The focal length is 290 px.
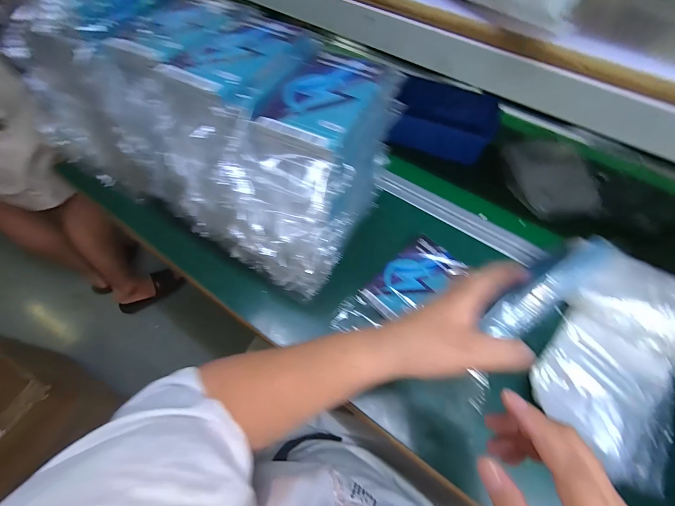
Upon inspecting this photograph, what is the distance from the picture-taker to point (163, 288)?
1078mm

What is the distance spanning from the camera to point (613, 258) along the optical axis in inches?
14.30

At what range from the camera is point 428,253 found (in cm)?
40.1

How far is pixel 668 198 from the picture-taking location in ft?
1.396

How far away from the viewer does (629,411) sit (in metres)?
0.320

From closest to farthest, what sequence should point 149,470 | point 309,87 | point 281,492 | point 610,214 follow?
1. point 149,470
2. point 281,492
3. point 309,87
4. point 610,214

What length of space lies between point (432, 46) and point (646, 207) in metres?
0.408

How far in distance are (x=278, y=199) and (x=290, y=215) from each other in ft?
0.061

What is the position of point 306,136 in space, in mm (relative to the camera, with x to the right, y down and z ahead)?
(-26, -95, 234)

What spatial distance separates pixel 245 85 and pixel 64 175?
0.416 meters

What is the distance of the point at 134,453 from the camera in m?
0.166

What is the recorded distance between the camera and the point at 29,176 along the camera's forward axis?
0.612m

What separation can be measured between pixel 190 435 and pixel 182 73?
0.279 meters

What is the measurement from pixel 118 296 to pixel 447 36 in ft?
4.173

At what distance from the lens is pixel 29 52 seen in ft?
0.964

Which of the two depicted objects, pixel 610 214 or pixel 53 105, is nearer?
pixel 53 105

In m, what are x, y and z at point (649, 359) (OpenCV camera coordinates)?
(0.374, 0.128, 0.343)

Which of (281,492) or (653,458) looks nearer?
(281,492)

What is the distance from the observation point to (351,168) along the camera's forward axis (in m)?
0.260

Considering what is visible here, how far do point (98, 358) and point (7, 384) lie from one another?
0.359m

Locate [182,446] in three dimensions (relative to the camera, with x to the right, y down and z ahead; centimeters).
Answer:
(-9.8, 12.2, 18.0)

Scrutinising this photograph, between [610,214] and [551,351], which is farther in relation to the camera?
[610,214]

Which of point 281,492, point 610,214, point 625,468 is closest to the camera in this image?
point 281,492
